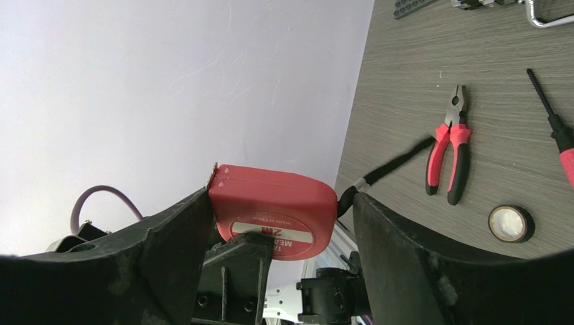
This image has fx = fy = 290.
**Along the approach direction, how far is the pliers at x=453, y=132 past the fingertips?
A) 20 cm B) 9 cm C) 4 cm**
A

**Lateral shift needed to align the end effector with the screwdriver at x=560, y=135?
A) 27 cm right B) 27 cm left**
A

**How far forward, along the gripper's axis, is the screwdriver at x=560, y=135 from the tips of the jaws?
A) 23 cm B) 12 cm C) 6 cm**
B

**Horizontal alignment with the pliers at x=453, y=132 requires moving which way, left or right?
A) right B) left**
A

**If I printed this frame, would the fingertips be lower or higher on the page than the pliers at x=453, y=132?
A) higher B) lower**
B

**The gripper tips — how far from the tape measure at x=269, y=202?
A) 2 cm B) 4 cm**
A

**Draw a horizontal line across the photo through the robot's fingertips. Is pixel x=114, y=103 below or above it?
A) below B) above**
B

